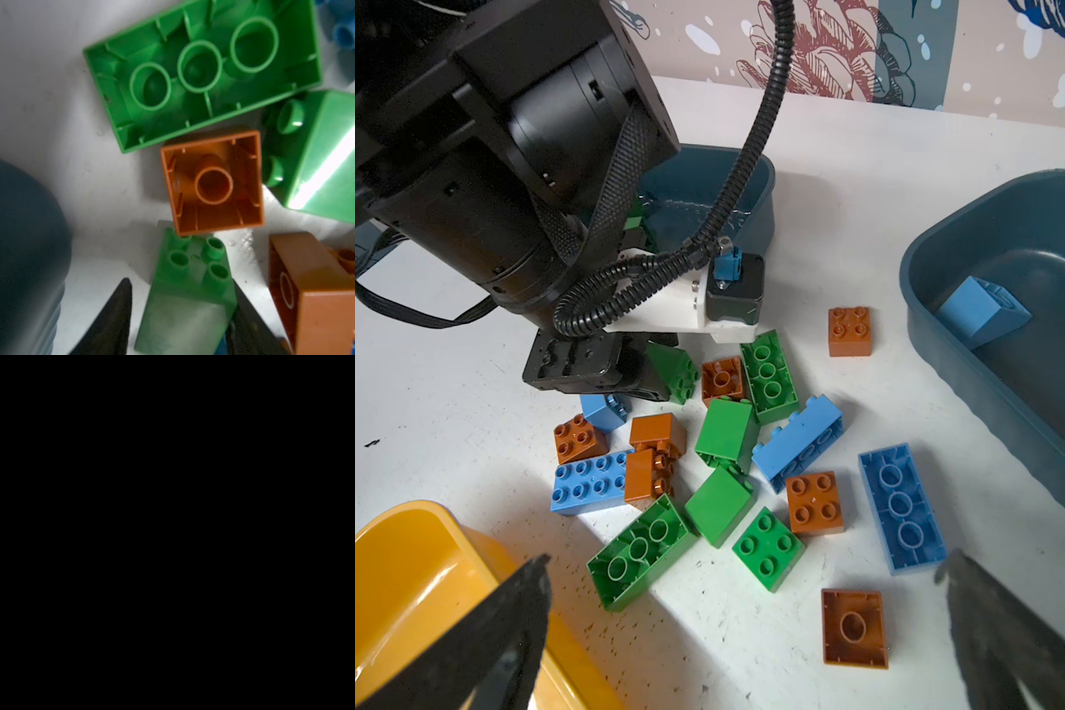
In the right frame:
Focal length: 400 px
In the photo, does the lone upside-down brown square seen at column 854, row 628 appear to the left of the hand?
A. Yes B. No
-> B
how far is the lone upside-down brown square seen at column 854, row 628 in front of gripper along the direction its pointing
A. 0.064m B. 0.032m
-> A
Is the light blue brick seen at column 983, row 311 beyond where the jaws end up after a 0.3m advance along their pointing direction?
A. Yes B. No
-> B
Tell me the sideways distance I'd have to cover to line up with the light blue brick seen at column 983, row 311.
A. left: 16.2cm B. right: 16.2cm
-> B
